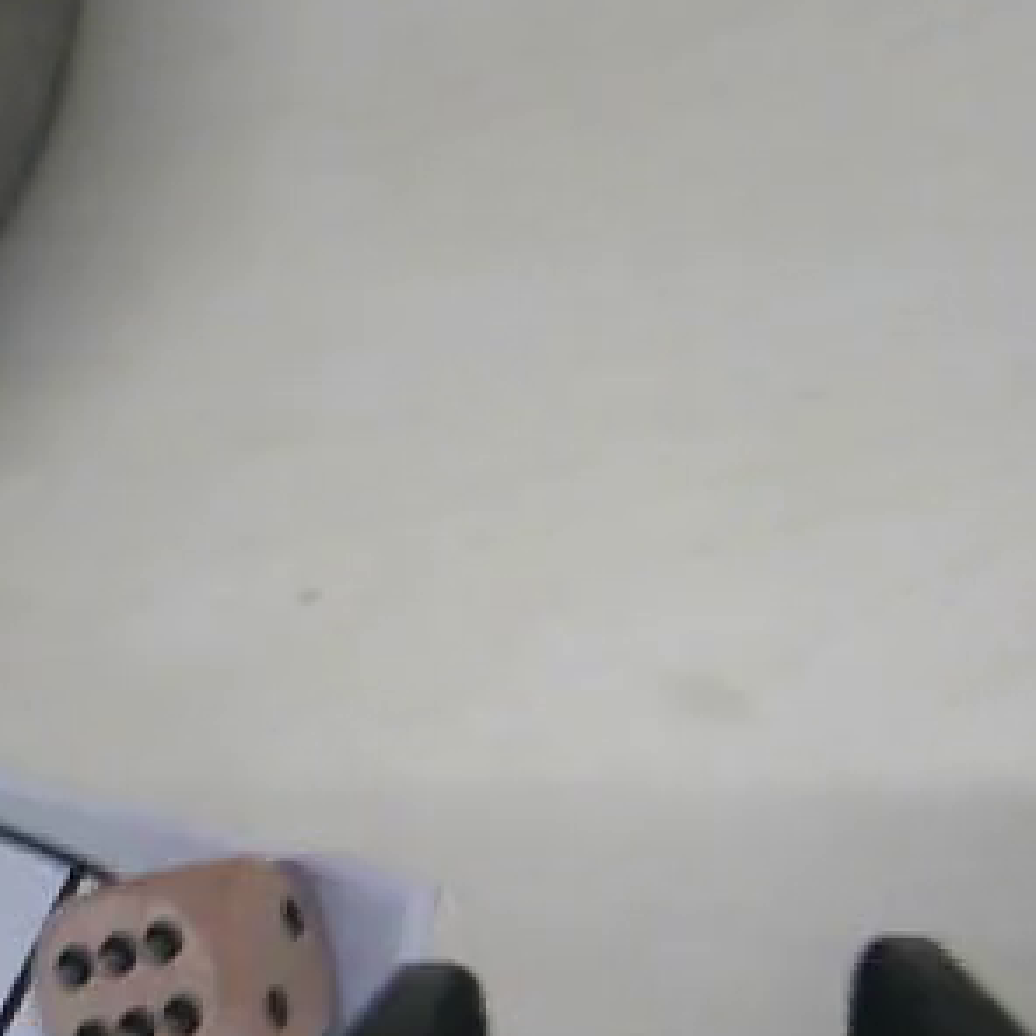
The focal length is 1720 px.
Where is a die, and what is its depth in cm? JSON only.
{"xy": [187, 981], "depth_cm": 21.7}
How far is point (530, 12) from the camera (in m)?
0.24
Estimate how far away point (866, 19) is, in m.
0.23
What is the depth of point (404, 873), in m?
0.24
